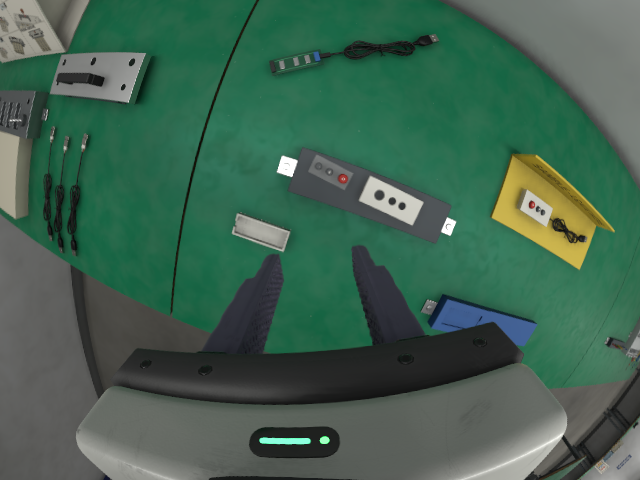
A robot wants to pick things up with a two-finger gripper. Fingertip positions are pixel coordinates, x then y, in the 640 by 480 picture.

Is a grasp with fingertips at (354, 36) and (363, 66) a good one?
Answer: Yes

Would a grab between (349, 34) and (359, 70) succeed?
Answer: Yes

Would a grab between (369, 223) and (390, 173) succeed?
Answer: Yes

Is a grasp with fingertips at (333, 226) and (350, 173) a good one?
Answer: No

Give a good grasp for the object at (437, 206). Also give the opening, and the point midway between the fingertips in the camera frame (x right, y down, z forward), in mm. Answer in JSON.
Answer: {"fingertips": [[363, 224], [385, 167]], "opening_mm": 82, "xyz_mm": [72, -58, 344]}

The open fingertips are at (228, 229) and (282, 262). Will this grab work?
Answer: No

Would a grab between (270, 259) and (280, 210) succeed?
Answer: Yes

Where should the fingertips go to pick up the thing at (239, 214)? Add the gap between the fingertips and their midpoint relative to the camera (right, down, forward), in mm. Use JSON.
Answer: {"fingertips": [[256, 248], [267, 213]], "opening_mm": 53, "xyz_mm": [-80, -12, 359]}

